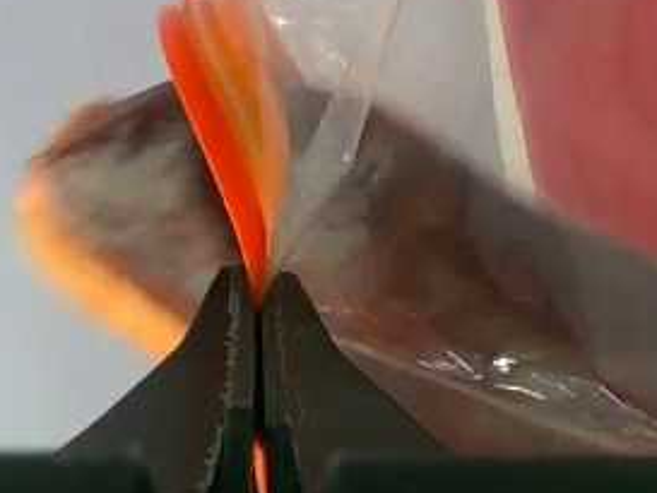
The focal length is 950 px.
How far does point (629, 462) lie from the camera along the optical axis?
3.6cm

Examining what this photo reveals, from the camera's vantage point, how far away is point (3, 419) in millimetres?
737

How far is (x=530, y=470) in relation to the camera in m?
0.036

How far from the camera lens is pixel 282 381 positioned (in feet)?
0.327

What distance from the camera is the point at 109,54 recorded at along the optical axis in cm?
73.3

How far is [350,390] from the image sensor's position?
0.098 meters

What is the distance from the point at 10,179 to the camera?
0.724 metres
